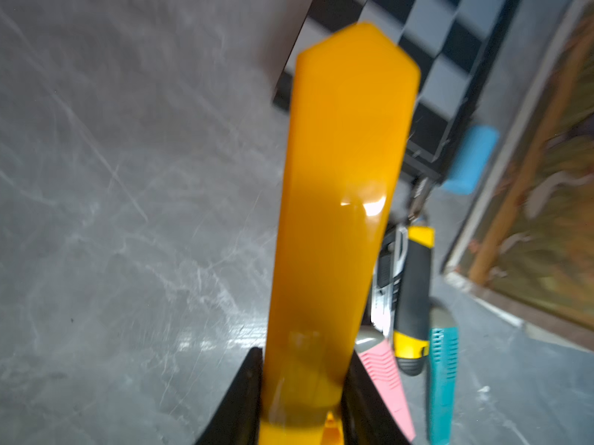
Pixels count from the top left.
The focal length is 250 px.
- Is the surface at [318, 169] at less than 0.035m from the camera?
- no
- Which has the larger distance to the camera, the surface at [65, 92] or the surface at [501, 419]?
- the surface at [501, 419]
- Q: distance between the surface at [177, 33] and the surface at [103, 24]? Round it.
- about 0.05m
- Is the camera more than 0.36m away from the surface at [177, 33]?
- no
- If you stretched a string from the surface at [87, 170] straight to the surface at [65, 92], how long would it be? Round it.
- about 0.06m
- How far does the camera sit from the surface at [92, 259]? Round it.
- about 0.21m
- How far from the camera would you say the surface at [103, 24] is? Round it.
- about 0.19m
